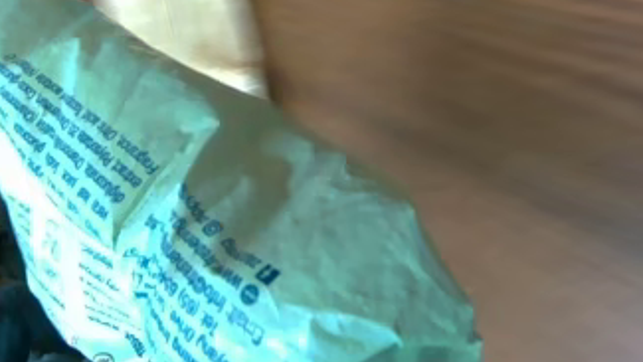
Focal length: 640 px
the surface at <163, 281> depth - 0.077 meters.
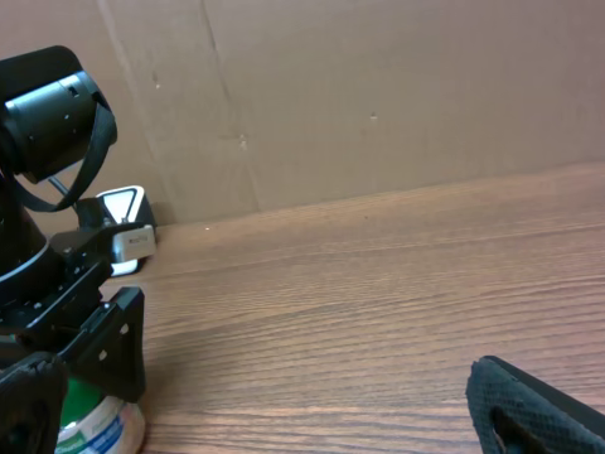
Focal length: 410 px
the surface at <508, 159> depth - 0.583 meters.
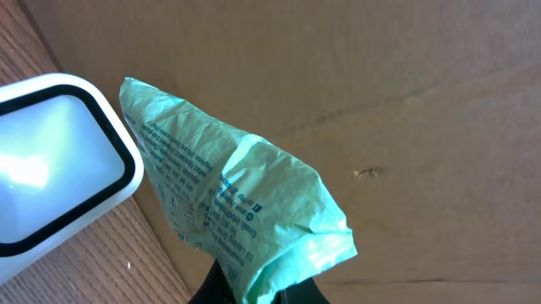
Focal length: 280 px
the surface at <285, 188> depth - 0.077 meters.
